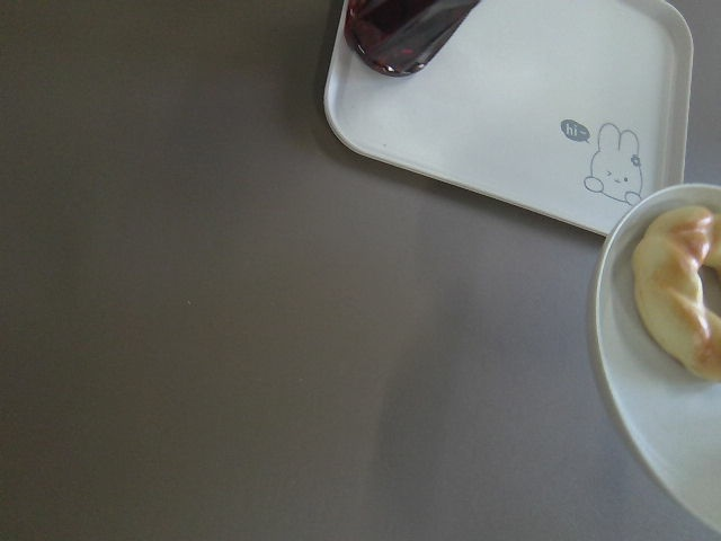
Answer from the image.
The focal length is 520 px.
distance from camera to the point at [704, 238] = 11.6 in.
the point at [63, 145] camera range = 11.5 in.
estimated depth of the point at [60, 56] = 11.6 in.
real distance the point at [32, 322] to the point at [65, 58] = 5.9 in.
distance the point at [63, 145] to the point at [704, 238] = 14.3 in.
the point at [451, 370] → the point at [60, 56] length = 12.0 in.
